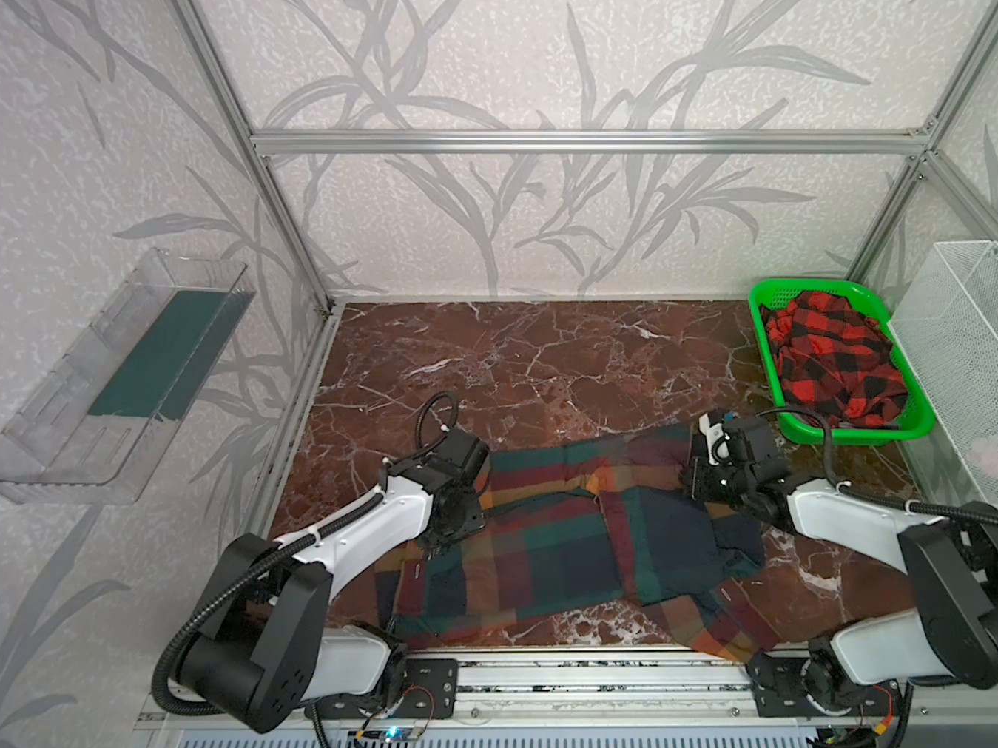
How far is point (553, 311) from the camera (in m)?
1.233
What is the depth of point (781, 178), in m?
1.065
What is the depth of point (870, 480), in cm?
96.8
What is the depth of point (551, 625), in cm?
81.3
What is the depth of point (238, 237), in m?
0.976
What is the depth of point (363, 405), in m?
1.066
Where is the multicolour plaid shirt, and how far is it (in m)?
(571, 521), 0.880 m
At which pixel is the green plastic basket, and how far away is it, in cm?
(916, 420), 95.0 cm
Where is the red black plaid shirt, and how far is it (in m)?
(834, 360), 1.031 m
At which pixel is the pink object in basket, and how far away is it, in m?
(990, 456), 0.756 m
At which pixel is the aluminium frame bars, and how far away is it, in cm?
(269, 145), 96.5 cm
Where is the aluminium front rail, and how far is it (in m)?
(571, 686), 0.772 m
